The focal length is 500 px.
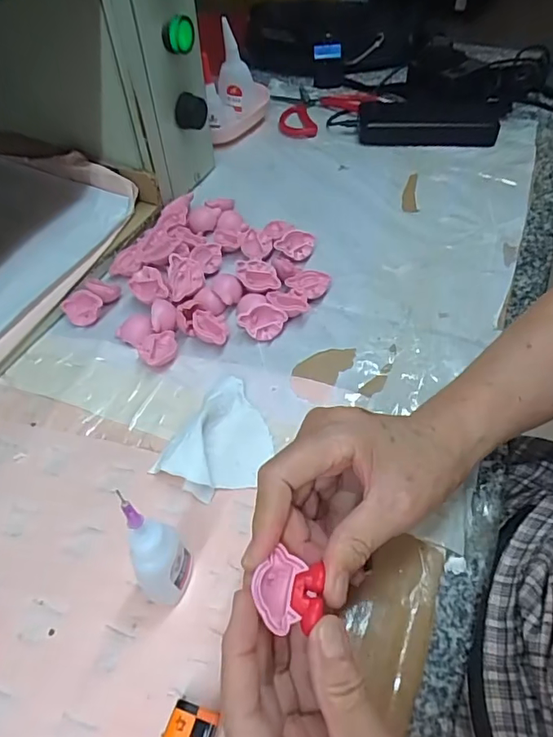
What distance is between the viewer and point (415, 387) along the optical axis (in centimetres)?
36.1

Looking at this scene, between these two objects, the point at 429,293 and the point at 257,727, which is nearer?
the point at 257,727

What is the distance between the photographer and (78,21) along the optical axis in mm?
402

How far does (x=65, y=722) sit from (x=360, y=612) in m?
0.156

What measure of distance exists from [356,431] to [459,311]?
21.8 centimetres

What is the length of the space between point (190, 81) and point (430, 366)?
0.350m

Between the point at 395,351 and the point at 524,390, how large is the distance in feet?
0.355

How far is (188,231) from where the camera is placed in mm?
476

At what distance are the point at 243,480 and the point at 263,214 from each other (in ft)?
1.001

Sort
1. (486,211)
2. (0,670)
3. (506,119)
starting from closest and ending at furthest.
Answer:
(0,670) < (486,211) < (506,119)

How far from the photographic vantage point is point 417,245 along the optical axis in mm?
460

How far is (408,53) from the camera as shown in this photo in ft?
2.719

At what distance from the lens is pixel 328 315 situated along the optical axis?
412 mm

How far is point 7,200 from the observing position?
0.504 metres

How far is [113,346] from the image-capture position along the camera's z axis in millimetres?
396

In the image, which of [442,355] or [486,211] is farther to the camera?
[486,211]

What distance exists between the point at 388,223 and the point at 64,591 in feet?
1.326

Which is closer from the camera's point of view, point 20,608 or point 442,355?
point 20,608

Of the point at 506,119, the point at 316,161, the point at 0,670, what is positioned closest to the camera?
the point at 0,670

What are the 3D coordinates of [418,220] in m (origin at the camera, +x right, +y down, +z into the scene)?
(0.139, -0.144, 0.484)

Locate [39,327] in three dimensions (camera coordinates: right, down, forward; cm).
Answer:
(-19.4, -3.4, 40.6)

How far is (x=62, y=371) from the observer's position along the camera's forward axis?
0.384 m

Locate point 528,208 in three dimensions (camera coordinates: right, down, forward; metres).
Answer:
(0.255, -0.162, 0.501)
